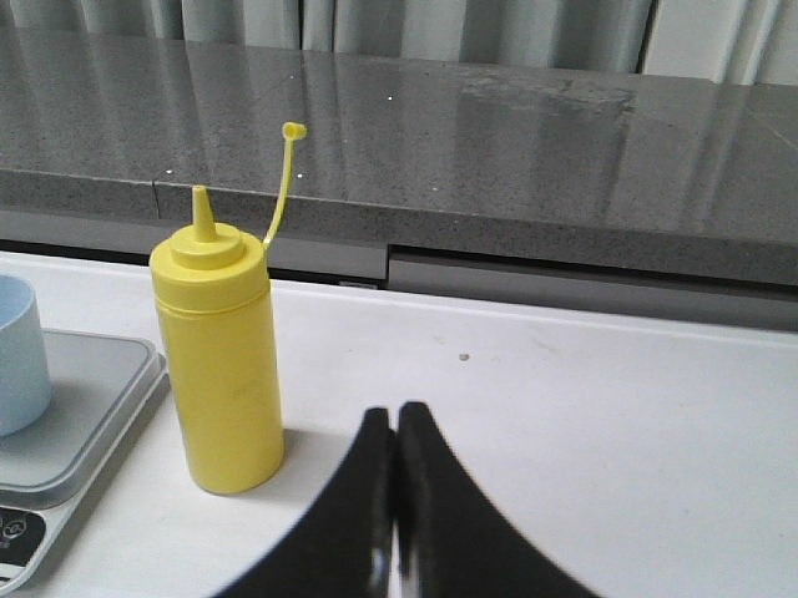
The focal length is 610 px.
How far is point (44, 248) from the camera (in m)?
0.652
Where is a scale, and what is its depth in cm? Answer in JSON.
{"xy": [104, 376], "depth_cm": 43.3}
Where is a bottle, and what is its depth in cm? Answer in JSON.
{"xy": [212, 285], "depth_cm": 31.2}
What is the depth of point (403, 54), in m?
1.112
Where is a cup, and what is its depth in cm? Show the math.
Location: (26, 391)
Endpoints: (26, 282), (26, 426)
Span in the image = 426 - 282 = 144 px
Real span ≈ 9.0 cm
Distance from the camera = focal length · real span / span in the image = 610 · 9.0 / 144 = 38.1 cm
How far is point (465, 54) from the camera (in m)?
1.092
